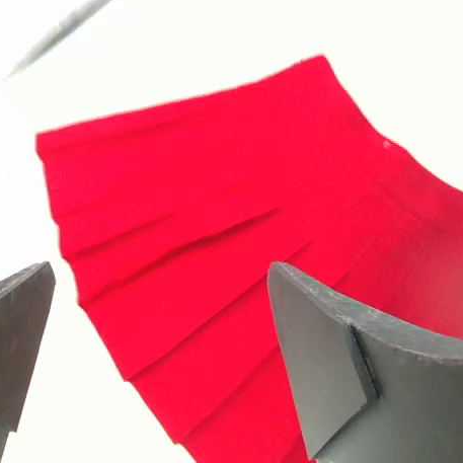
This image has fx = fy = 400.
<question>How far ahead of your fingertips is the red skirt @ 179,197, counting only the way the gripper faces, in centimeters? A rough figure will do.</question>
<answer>24 cm</answer>
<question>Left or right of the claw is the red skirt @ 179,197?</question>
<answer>right</answer>
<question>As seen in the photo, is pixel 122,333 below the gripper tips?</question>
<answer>yes</answer>
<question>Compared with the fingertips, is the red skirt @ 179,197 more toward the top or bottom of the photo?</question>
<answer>top</answer>
